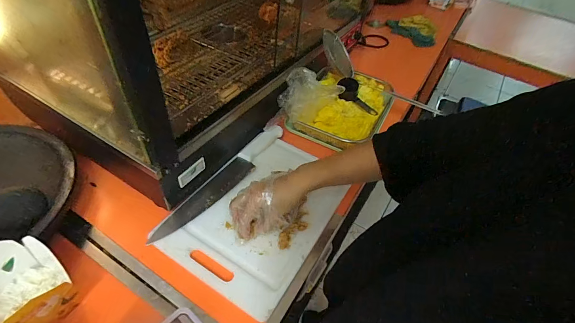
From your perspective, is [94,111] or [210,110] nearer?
[94,111]

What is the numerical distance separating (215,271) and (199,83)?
37.9cm

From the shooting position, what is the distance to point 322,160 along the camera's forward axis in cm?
49.8

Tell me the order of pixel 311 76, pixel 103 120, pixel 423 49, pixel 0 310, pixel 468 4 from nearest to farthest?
pixel 0 310
pixel 103 120
pixel 311 76
pixel 423 49
pixel 468 4

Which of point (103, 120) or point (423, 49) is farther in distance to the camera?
point (423, 49)

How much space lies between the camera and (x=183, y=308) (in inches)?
17.32

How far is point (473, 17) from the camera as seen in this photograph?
70.31 inches

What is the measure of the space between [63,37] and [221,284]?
0.450m

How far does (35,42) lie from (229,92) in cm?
31.6

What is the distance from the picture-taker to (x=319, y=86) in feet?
2.479

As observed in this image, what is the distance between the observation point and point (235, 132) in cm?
65.2

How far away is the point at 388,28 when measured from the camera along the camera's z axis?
1.271 meters

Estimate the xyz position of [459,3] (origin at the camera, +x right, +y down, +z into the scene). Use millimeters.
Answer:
(929, -854, 1641)

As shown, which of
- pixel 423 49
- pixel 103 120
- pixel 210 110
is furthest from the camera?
pixel 423 49

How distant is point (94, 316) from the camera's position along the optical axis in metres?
0.433

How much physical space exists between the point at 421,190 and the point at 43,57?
0.647m

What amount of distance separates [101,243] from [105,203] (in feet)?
0.460

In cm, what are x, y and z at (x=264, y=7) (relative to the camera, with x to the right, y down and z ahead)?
(-5.7, -38.6, 76.0)

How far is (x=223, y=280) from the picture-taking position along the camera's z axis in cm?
48.5

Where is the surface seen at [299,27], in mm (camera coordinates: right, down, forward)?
(33, -357, 809)

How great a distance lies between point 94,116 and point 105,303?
0.974ft

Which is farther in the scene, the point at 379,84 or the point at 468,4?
the point at 468,4

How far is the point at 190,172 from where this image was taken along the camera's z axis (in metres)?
0.543
